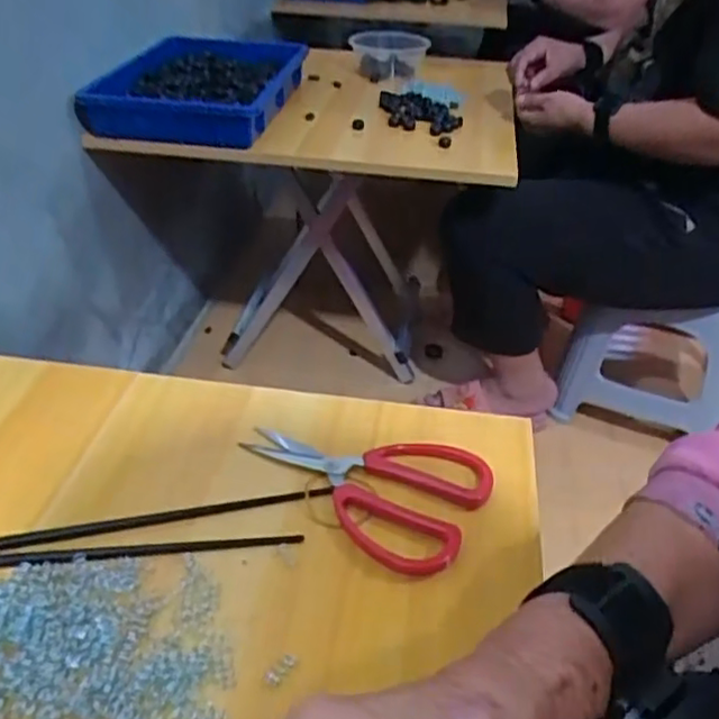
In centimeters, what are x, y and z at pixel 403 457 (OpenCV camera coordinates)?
(3.0, 6.6, 47.6)

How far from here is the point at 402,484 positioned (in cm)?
45.7

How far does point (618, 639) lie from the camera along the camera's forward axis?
27.1 cm

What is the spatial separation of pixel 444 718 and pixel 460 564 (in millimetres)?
180

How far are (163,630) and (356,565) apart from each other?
111 millimetres

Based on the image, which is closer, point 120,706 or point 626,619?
point 626,619

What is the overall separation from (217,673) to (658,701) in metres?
0.203

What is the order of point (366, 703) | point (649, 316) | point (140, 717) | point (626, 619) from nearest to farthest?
1. point (366, 703)
2. point (626, 619)
3. point (140, 717)
4. point (649, 316)

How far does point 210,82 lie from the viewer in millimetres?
1125

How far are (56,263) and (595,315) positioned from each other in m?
0.846

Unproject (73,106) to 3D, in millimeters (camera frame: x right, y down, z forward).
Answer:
(-383, -339, 948)

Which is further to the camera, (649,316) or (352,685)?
(649,316)

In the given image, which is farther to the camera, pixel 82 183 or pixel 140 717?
pixel 82 183

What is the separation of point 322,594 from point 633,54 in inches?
36.12

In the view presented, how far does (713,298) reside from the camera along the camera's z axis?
1.072m

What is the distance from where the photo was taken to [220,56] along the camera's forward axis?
3.864 feet

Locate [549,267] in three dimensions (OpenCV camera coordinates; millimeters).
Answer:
(308, -148, 1144)

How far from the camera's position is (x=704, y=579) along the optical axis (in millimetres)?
294

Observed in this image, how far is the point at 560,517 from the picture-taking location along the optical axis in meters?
1.131

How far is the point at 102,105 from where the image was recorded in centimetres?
94.7

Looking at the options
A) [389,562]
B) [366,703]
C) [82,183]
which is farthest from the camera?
[82,183]

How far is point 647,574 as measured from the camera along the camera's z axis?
0.952 feet

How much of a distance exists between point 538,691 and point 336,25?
2015 mm
